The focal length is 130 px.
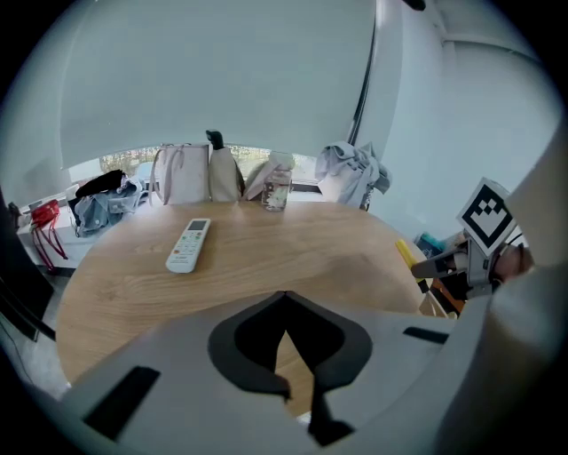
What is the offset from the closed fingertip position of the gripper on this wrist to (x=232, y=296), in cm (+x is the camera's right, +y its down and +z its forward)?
(-7.9, 4.5, 5.8)

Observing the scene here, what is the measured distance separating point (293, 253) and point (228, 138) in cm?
60.6

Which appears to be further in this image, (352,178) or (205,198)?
(352,178)

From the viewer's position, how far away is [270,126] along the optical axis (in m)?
0.579

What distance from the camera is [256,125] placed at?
1.814ft

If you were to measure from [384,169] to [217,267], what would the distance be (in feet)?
2.604

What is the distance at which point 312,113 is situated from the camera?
1.993 feet

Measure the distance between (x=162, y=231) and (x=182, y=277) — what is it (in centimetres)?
15.5

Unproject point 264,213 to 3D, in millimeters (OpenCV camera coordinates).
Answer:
(-56, -38, 395)

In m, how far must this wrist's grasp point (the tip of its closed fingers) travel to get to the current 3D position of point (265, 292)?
0.091

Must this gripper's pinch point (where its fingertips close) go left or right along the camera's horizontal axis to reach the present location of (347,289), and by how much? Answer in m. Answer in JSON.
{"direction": "right", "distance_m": 0.105}

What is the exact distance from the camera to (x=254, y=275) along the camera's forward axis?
0.207 m

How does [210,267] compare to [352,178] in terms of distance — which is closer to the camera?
[210,267]

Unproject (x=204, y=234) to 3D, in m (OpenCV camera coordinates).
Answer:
(-0.153, 0.015, 0.240)

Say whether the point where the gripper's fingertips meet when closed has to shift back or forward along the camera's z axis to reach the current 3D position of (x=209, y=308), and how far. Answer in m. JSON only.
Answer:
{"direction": "forward", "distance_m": 0.036}

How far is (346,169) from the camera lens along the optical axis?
0.619 m

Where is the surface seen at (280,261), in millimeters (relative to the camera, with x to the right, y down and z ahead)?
(-4, 66, 242)

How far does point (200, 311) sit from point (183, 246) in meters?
0.111

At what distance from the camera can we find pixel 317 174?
0.836 metres

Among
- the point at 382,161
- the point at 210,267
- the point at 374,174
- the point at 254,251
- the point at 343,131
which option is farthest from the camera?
the point at 343,131

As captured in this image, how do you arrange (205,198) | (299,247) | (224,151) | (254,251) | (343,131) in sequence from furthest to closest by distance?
(343,131) > (205,198) > (224,151) > (299,247) > (254,251)

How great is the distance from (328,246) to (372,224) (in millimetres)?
303

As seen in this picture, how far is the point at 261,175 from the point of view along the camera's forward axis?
0.371m

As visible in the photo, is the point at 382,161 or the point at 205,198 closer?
the point at 205,198

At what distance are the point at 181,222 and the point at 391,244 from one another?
615 millimetres

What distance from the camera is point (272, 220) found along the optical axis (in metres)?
0.366

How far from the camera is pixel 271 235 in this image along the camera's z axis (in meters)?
0.305
